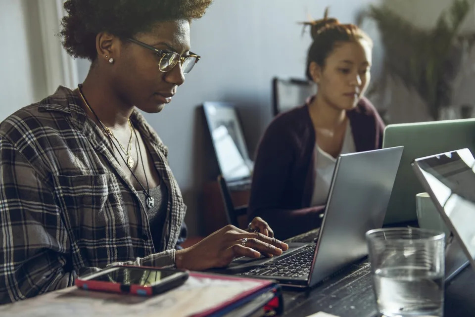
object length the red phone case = 14.0 centimetres
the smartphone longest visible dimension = 14.4 centimetres
